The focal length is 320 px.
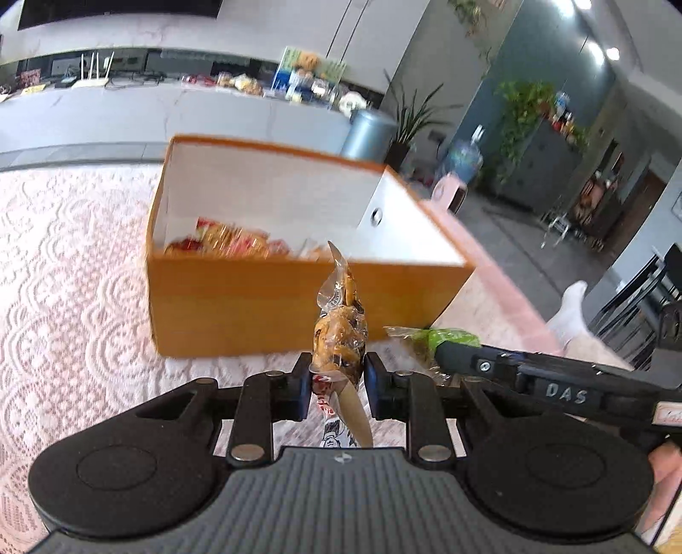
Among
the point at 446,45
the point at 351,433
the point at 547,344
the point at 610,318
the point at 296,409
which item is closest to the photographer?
the point at 296,409

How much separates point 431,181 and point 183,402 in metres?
2.38

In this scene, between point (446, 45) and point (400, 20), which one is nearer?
point (400, 20)

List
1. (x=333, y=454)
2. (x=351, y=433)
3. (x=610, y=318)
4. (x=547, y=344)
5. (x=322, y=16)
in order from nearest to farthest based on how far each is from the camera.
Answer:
(x=333, y=454) → (x=351, y=433) → (x=547, y=344) → (x=322, y=16) → (x=610, y=318)

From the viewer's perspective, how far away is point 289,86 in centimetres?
154.7

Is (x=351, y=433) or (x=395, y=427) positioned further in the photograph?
(x=395, y=427)

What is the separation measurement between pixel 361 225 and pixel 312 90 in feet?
4.92

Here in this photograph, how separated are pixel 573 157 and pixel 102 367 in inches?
148.79

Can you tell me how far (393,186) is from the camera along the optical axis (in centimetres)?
42.1

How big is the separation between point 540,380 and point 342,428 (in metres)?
0.10

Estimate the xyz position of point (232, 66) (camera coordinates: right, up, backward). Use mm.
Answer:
(-622, 1241, -1422)

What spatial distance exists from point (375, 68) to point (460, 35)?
726mm

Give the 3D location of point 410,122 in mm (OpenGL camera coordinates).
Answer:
(449, 1068, -1879)

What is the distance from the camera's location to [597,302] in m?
2.22

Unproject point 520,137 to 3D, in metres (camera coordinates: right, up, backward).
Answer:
(1.534, 1.267, -2.213)

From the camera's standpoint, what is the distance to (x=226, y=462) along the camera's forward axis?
57 millimetres

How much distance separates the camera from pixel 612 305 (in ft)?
6.41

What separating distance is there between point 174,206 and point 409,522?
40.9 centimetres

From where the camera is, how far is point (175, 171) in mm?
321

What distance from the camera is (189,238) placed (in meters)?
0.30

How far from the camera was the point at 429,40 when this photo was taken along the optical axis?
1.62 metres

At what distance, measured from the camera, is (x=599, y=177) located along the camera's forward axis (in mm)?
3507

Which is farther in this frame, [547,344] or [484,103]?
[484,103]
